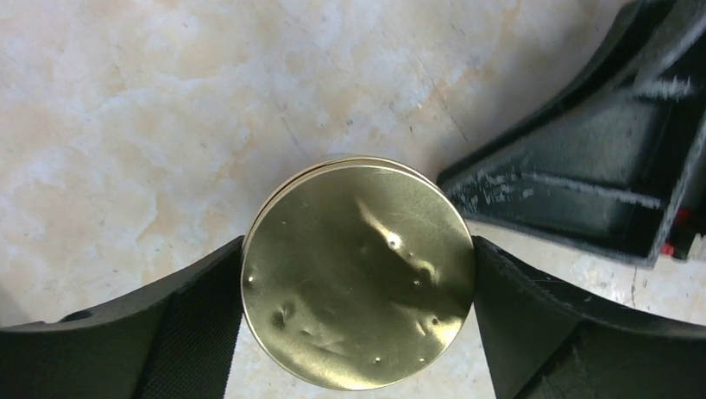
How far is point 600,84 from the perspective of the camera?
158 mm

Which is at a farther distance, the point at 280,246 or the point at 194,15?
the point at 194,15

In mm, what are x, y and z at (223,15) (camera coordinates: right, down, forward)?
(-59, -84, 170)

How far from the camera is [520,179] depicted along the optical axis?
0.482ft

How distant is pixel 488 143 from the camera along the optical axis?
19.0 cm

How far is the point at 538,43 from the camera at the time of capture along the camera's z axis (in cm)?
18.5

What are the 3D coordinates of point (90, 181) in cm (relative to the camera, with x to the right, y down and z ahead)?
(-12.5, -0.9, 17.8)

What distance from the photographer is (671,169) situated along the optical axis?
0.407 feet

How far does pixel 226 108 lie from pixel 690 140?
0.181 meters

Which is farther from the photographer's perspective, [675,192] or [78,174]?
[78,174]

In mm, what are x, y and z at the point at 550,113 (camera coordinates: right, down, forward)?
(90, -39, 166)

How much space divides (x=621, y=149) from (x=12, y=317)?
0.282 m

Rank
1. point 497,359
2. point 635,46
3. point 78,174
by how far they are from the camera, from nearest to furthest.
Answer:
point 497,359, point 635,46, point 78,174

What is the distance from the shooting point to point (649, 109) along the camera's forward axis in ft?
0.417

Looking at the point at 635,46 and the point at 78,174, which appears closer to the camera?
the point at 635,46

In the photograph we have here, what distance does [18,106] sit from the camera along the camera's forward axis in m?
0.169

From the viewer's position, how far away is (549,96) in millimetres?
190

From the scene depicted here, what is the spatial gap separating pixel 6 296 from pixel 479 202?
0.749ft

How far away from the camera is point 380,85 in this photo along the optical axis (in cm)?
18.2

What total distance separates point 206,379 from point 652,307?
0.809 feet

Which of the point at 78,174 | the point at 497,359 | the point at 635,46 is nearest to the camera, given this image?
the point at 497,359

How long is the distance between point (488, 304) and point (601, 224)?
6.1 cm

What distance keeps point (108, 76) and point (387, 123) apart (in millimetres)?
131
